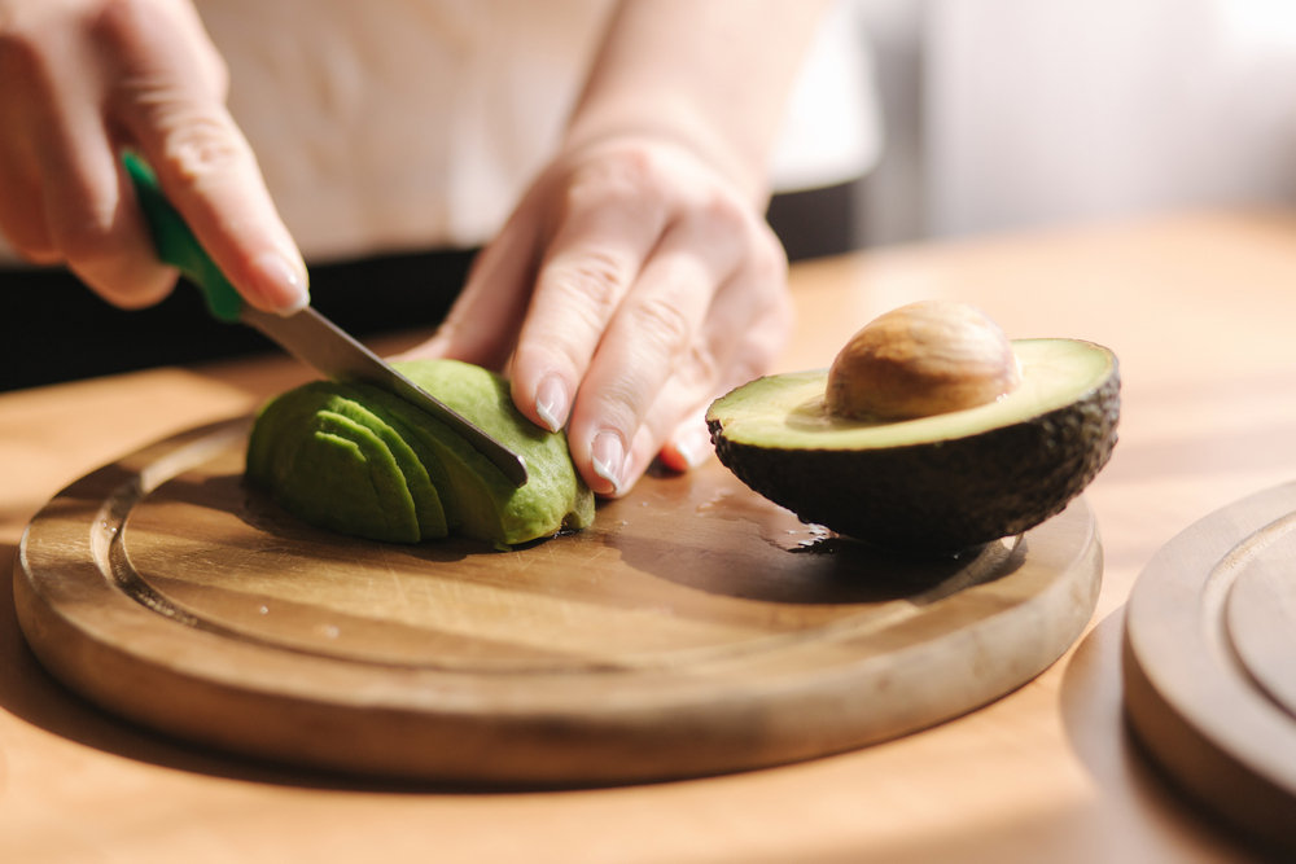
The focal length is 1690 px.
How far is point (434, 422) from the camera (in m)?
0.433
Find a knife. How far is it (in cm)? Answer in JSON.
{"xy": [297, 327], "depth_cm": 46.2}
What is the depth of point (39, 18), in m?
0.477
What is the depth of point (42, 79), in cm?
47.2
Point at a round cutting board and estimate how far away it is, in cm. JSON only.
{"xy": [529, 630], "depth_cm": 37.3}
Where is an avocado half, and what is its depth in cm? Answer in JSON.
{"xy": [928, 452], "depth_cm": 36.6}
